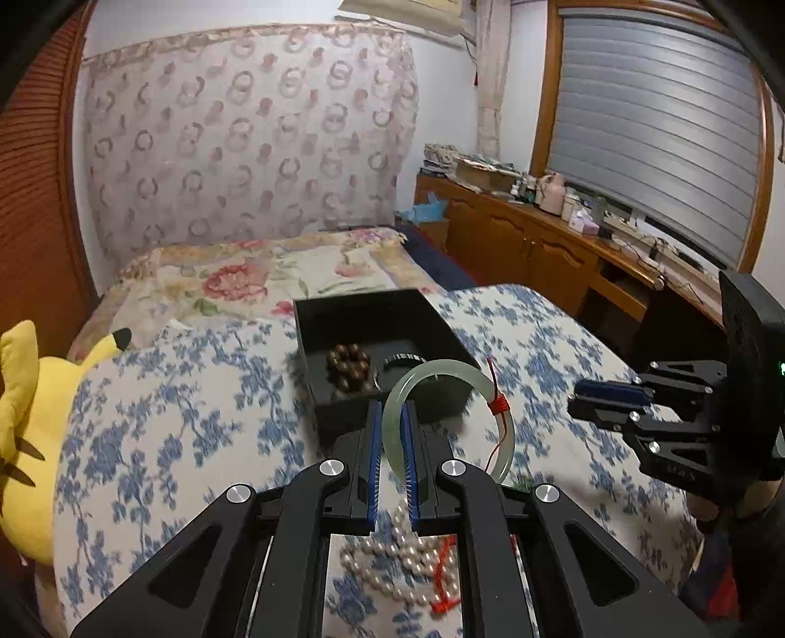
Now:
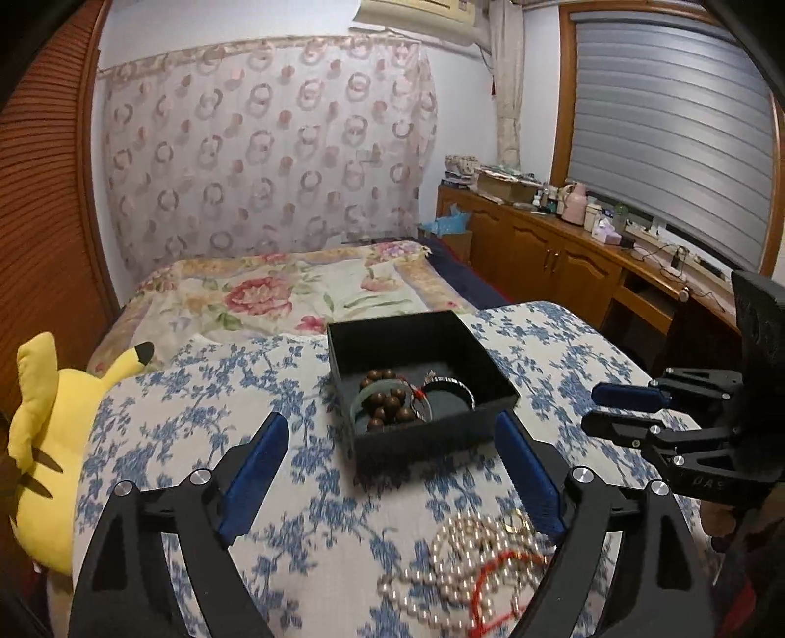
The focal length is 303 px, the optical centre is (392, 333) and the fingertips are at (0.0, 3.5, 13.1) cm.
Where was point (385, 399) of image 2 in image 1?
[349, 372]
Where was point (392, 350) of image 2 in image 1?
[359, 327]
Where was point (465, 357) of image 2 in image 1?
[431, 335]
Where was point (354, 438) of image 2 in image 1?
[317, 406]
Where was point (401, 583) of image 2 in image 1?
[363, 554]
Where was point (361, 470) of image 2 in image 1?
[324, 442]
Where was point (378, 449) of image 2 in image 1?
[340, 420]
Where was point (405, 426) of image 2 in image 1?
[367, 396]
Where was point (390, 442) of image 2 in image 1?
[352, 414]
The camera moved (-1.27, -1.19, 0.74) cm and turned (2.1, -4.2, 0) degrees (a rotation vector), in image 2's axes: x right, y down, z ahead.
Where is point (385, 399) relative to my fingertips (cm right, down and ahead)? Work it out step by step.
In image 1: (349, 372)
Lens distortion: small
Corrected for the turn = (349, 372) rotated by (-2.1, 4.2, 0) degrees = (371, 383)
Shift in y = 383 - 399 = -16 px
Pixels from centre = 383 - 333 = 50 px
Depth = (focal length * move down - pixels from centre * move ahead) / shift = (303 * (-1.19) - 50 * 0.74) / (-16) = (-360.57 - 37) / (-16) = -397.57 / (-16) = 24.8 cm
Right of the camera = (x - centre x) * depth / focal length = (385 - 392) * 24.8 / 303 = -0.6 cm
Down from the camera = (y - centre y) * depth / focal length = (399 - 333) * 24.8 / 303 = 5.4 cm
Offset = (right, down, depth) - fingertips = (-0.6, 5.4, 24.8) - (0.0, 3.5, 13.1) = (-0.6, 1.9, 11.7) cm
Would the fingertips close on that exact spot? no
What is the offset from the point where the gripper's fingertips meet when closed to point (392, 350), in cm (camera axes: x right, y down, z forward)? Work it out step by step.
In image 1: (359, 327)
Lens distortion: small
Corrected for the turn = (359, 327) rotated by (-2.1, 4.2, 0) degrees = (381, 338)
Shift in y = 338 - 350 = -12 px
Pixels from centre = 338 - 333 = 5 px
Depth = (focal length * move down - pixels from centre * move ahead) / shift = (303 * (-1.19) - 5 * 0.74) / (-12) = (-360.57 - 3.7) / (-12) = -364.27 / (-12) = 30.4 cm
Right of the camera = (x - centre x) * depth / focal length = (392 - 392) * 30.4 / 303 = 0.0 cm
Down from the camera = (y - centre y) * depth / focal length = (350 - 333) * 30.4 / 303 = 1.7 cm
Offset = (right, down, depth) - fingertips = (0.0, 1.7, 30.4) - (0.0, 3.5, 13.1) = (0.0, -1.8, 17.3) cm
Would the fingertips close on that exact spot? no
